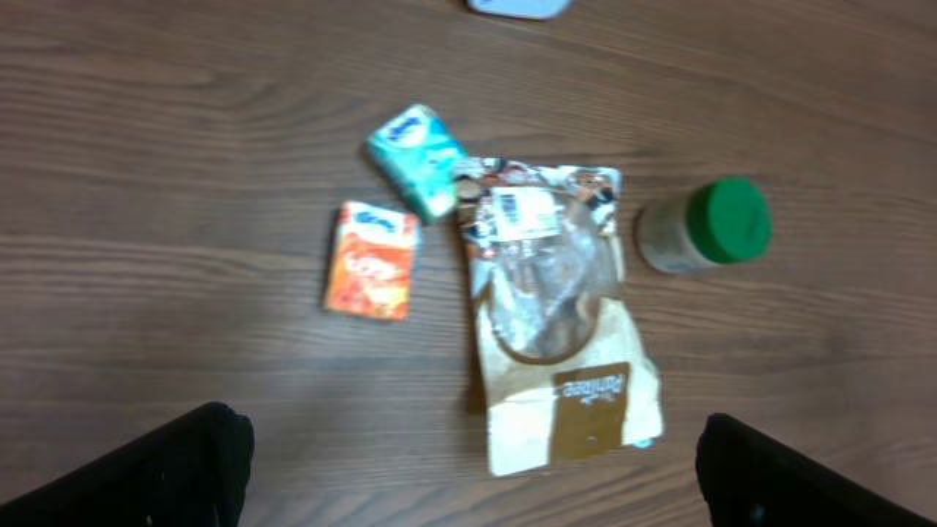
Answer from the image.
[INFO] object width the orange packet @ column 371, row 259 (cm): 5.4
[INFO] the teal packet @ column 417, row 158 ↔ the green-lidded jar @ column 706, row 229 distance (cm): 22.1
